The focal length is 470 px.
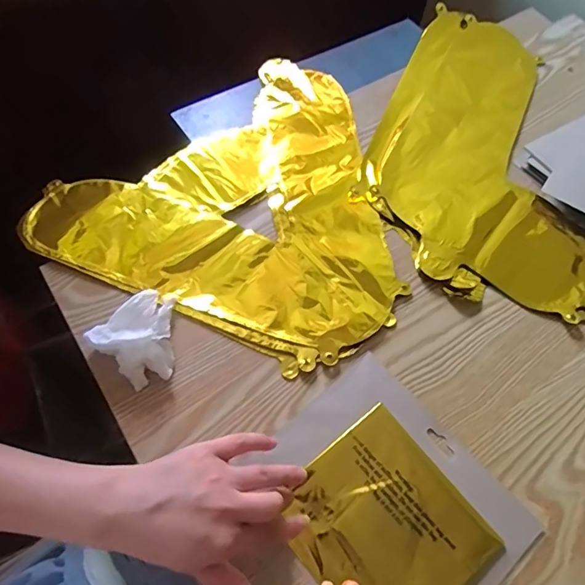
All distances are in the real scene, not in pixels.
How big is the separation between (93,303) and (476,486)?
0.38 m

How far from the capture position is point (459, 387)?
42.7 centimetres

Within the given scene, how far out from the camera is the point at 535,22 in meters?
0.70

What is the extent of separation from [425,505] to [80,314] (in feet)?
1.13

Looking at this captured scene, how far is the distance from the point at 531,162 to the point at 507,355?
0.26 meters

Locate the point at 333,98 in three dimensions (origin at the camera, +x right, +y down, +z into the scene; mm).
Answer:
(53, -250, 605)

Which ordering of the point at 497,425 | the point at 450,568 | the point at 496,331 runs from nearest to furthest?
1. the point at 450,568
2. the point at 497,425
3. the point at 496,331

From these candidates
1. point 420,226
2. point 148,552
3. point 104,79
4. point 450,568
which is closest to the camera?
point 148,552

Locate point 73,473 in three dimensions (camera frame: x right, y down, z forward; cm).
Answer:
(-14.9, 12.3, 32.0)

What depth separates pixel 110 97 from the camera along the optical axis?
3.302ft

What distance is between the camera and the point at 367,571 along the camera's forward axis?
1.156ft

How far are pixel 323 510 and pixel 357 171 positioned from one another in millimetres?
355

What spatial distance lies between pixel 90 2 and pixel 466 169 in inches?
28.32

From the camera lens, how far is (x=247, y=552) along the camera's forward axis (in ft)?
1.05

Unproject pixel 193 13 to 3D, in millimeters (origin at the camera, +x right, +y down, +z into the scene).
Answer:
(-206, -580, 979)

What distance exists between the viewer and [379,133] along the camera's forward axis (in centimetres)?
56.8

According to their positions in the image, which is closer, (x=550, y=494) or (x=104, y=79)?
(x=550, y=494)

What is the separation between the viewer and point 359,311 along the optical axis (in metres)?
0.45

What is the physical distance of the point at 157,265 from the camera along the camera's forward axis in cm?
47.2

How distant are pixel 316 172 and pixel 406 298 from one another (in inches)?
7.07

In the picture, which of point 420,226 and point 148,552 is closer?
point 148,552

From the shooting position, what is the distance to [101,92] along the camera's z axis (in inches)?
38.75

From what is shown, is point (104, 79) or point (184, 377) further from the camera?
point (104, 79)
